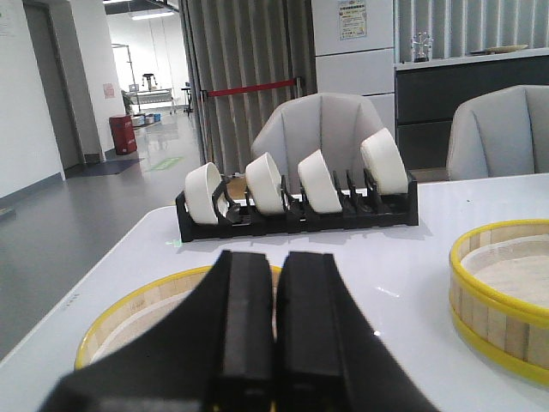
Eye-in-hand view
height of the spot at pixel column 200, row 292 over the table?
228 mm.
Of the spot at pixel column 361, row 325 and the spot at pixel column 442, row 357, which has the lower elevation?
The spot at pixel column 442, row 357.
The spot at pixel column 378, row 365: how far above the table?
222 mm.
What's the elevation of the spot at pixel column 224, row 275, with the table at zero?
228 mm.
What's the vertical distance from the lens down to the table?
274 mm.
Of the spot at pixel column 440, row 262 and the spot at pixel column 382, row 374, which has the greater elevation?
The spot at pixel column 382, row 374.
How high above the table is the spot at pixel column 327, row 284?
224 mm.
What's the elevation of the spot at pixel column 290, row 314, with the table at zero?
225 mm.
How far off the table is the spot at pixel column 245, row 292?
226 mm.
